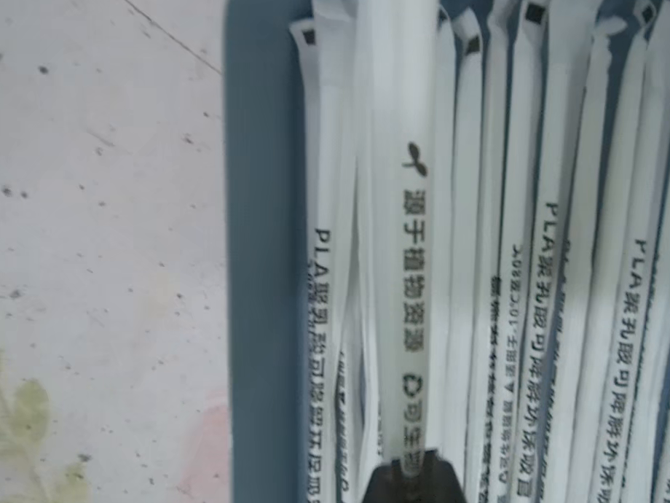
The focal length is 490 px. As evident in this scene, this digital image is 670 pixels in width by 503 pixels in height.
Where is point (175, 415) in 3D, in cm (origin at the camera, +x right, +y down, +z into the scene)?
(-5.7, 5.5, 19.5)

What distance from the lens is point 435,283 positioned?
0.512 ft

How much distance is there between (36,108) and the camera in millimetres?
186

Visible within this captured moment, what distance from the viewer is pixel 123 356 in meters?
0.195

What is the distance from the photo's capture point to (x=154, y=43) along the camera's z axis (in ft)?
0.571

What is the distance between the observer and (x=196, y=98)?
0.174 m

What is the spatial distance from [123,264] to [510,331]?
0.450 ft

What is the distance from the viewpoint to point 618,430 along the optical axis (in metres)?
0.150

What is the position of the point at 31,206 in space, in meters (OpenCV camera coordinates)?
(-0.106, -0.016, 0.193)

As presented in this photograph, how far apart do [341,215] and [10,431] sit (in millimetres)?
152

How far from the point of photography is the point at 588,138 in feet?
0.456

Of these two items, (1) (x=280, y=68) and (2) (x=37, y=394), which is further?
(2) (x=37, y=394)

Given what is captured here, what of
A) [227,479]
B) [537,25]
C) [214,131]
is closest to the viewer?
[537,25]

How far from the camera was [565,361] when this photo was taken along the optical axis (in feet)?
0.494

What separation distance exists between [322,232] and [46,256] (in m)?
0.106

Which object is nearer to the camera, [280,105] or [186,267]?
[280,105]

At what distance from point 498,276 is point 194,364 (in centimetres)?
11.3

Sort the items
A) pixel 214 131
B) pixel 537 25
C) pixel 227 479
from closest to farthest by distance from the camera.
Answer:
pixel 537 25 → pixel 214 131 → pixel 227 479

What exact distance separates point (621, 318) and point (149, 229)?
0.532 ft

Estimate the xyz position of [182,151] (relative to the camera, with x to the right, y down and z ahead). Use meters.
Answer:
(-0.052, -0.033, 0.178)

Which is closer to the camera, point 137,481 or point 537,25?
point 537,25

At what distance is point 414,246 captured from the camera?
96mm

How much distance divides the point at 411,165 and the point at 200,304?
117 millimetres
